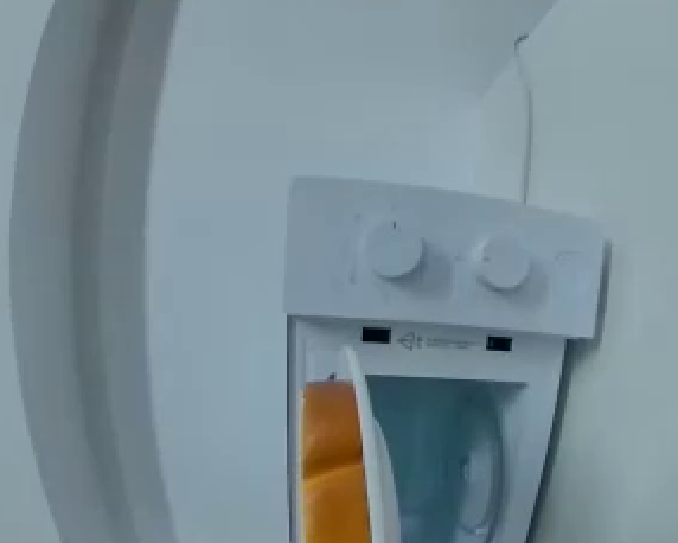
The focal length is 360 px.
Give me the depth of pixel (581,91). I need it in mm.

Seen from the camera, pixel (581,91) lies at a depth of 319 millimetres.

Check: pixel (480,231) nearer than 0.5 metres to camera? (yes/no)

Yes

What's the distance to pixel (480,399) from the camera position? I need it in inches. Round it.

From where the picture was taken, pixel (480,399) is about 15 inches away.

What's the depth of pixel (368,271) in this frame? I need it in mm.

From the lens, pixel (368,271) is about 245 millimetres away.

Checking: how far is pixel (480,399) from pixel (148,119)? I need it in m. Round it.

The estimated distance from pixel (148,119) to pixel (480,399) is 0.73 metres.

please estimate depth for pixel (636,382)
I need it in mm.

Pixel (636,382) has a depth from the camera of 195 millimetres.

